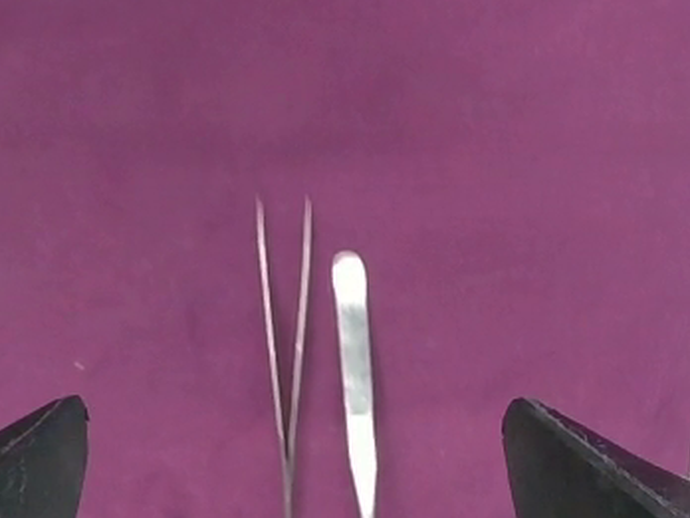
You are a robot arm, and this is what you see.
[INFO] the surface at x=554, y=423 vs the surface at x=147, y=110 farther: surface at x=147, y=110
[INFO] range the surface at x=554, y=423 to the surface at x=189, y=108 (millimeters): 162
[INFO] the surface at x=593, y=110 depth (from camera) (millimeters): 248
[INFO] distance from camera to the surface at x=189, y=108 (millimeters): 245
